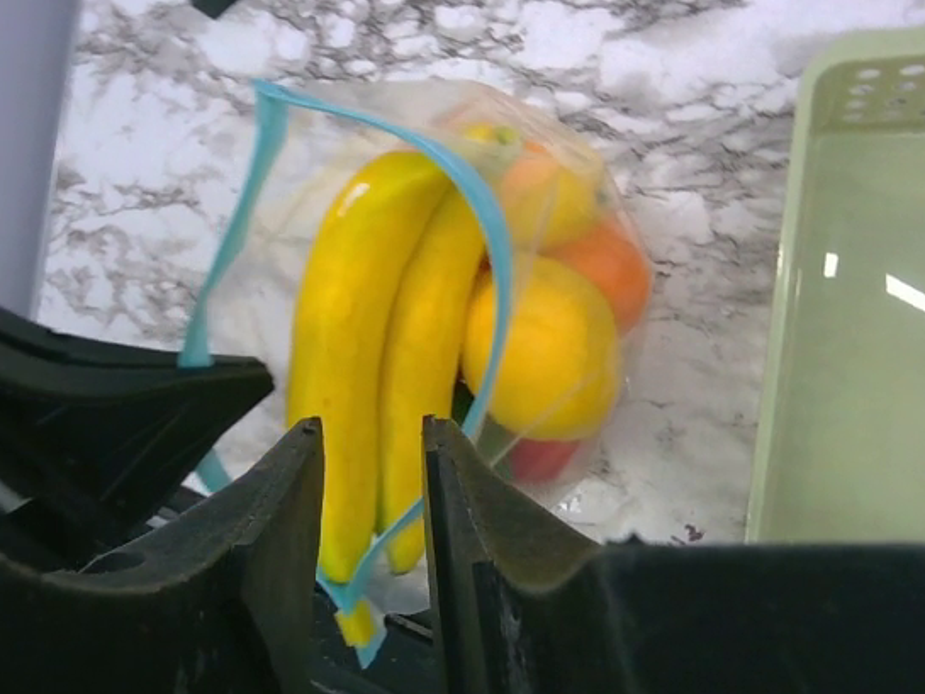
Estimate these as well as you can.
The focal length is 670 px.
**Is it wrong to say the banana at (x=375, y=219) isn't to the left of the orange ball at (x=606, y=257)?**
yes

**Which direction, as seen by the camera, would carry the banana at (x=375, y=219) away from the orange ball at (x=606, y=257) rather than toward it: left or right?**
left

